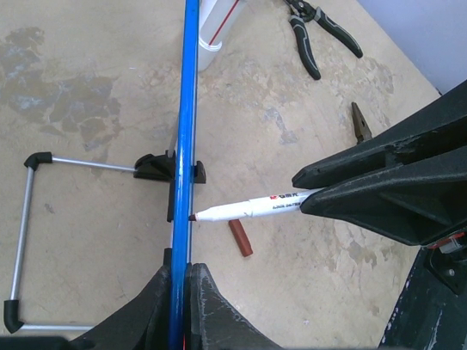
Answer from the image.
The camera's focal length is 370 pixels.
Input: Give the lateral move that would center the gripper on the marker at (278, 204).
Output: Right 46 millimeters
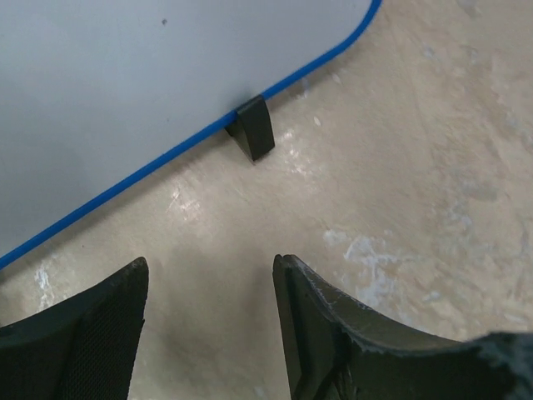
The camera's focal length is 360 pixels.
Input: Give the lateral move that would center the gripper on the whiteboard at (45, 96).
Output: Left 46 millimeters
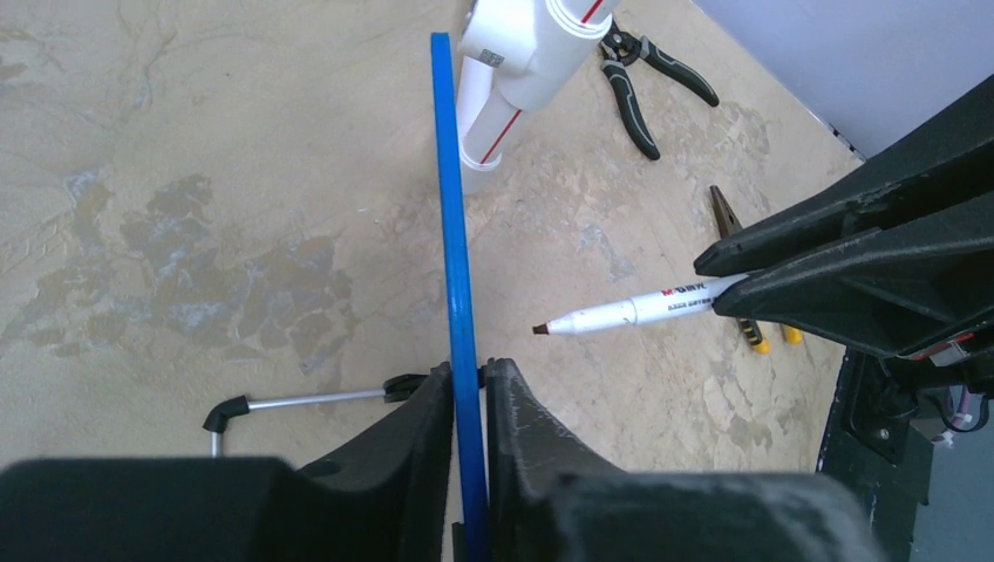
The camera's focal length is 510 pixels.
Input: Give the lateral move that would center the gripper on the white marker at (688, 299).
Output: Right 67 millimeters
